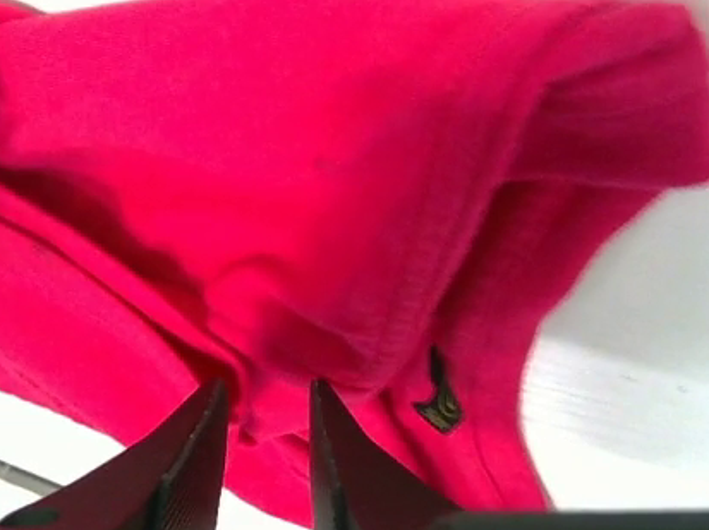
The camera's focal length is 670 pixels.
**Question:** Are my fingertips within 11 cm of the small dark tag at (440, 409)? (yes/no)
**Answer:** yes

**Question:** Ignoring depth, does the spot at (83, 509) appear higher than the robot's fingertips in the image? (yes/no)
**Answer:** no

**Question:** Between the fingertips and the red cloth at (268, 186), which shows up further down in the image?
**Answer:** the fingertips

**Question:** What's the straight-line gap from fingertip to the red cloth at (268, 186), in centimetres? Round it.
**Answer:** roughly 5 cm

